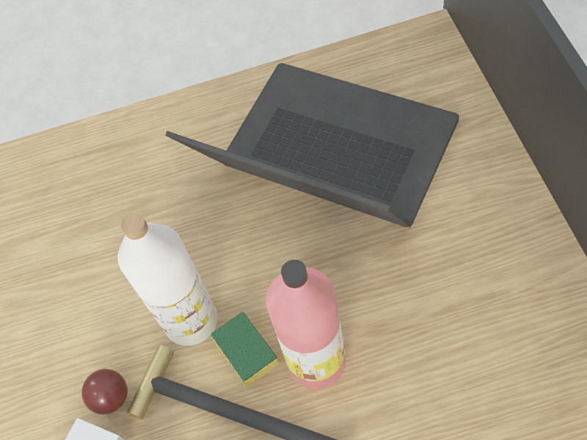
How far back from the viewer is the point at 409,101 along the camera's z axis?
1.364 m

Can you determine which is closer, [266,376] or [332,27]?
[266,376]

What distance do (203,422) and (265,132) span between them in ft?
1.702

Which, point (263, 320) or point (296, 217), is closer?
point (263, 320)

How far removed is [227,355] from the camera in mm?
1144

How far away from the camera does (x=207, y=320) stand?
3.805 feet

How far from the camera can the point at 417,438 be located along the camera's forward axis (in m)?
1.083

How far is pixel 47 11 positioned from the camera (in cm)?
270.9

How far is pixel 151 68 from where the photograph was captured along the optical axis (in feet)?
8.260

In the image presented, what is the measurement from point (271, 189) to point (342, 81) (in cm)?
25.3

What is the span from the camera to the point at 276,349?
117.3 cm

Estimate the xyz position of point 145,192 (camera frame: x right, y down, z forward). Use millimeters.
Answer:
(-260, -48, 1345)

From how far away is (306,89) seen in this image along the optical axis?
1.404m

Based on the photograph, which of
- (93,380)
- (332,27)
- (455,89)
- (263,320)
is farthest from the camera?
(332,27)

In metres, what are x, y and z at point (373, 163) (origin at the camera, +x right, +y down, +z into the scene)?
(0.136, -0.096, 1.307)

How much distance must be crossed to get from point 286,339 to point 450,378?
292mm

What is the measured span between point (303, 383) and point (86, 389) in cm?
31.5
